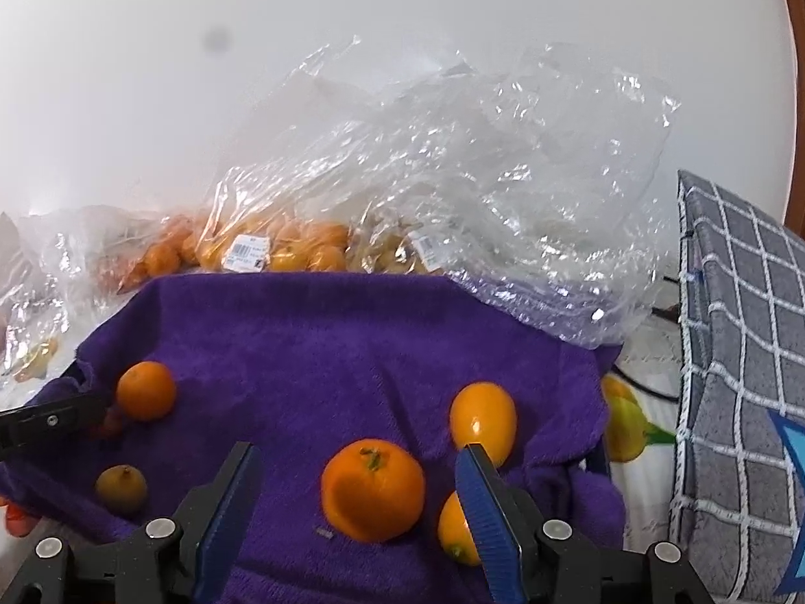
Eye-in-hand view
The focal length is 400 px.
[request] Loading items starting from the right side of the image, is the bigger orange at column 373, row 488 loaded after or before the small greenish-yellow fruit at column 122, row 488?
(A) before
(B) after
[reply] (A)
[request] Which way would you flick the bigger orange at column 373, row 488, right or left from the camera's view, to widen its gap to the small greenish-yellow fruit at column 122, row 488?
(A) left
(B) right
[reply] (B)
